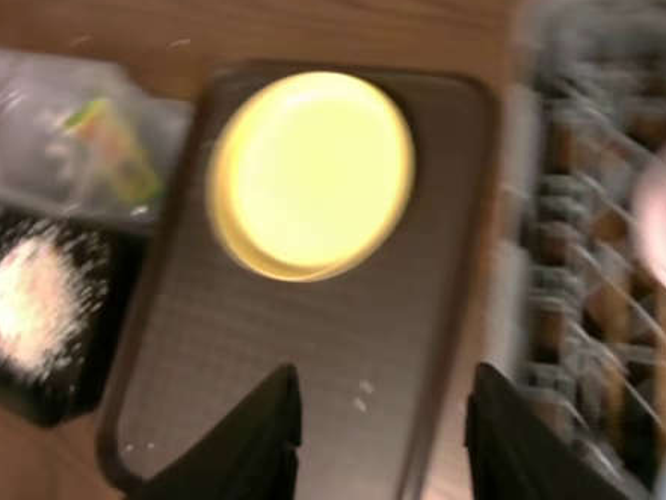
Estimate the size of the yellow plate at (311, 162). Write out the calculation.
Actual size: about 18.7 cm
Edges: (310, 73), (310, 280)
Size in the image = 280 - 73 = 207 px
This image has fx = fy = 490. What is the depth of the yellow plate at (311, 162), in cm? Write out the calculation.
Depth = focal length * actual size / size in the image = 490 * 18.7 / 207 = 44.3 cm
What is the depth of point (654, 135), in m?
0.343
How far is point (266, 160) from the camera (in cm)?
45.4
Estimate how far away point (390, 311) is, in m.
0.391
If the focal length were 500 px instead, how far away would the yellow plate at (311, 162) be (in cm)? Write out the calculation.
Depth = focal length * actual size / size in the image = 500 * 18.7 / 207 = 45.2 cm
